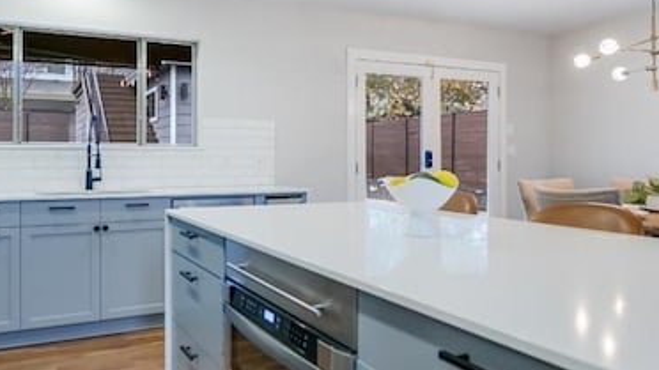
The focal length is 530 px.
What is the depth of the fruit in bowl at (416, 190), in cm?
165.3
